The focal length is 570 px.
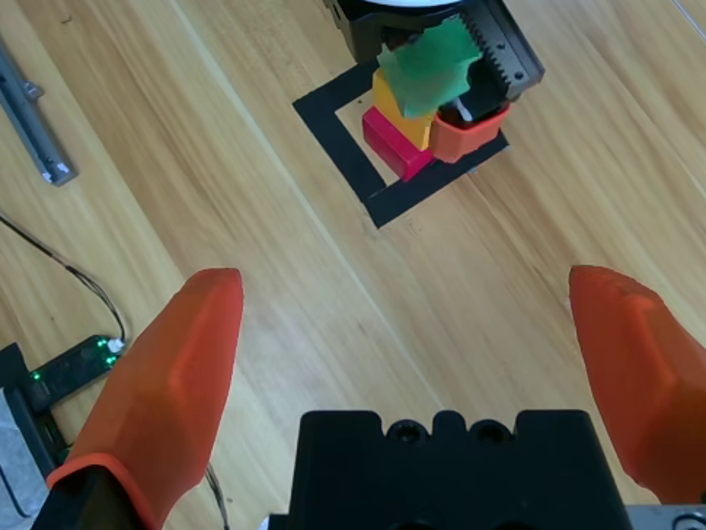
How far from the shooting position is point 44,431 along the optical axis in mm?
345

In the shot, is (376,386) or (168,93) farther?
(168,93)

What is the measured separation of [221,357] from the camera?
124 millimetres

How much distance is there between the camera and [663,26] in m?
0.369

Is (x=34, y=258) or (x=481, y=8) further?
(x=34, y=258)

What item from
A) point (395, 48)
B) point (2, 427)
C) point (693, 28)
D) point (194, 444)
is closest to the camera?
point (194, 444)

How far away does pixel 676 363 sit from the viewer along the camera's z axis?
0.326 ft

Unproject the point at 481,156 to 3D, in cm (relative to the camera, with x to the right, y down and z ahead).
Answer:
(8.3, -7.0, 36.5)

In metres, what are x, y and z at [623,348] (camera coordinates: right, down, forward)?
(0.055, 0.017, 0.113)

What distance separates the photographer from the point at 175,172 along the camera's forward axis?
37.5 cm

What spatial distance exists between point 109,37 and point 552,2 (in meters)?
0.302

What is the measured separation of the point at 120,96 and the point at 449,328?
0.865 feet

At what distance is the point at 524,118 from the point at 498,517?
33.8cm

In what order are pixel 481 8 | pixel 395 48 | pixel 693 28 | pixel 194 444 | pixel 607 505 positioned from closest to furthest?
pixel 607 505, pixel 194 444, pixel 481 8, pixel 395 48, pixel 693 28

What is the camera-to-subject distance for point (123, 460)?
0.088m

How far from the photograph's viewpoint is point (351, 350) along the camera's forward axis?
0.353 metres

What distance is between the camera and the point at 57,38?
392 mm

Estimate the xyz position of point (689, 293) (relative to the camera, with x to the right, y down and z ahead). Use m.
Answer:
(0.211, 0.018, 0.345)

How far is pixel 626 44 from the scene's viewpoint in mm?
369

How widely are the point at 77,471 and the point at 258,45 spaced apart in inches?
13.71

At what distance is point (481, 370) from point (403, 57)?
0.204 m

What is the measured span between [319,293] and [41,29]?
10.36 inches

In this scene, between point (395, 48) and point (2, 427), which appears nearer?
point (395, 48)
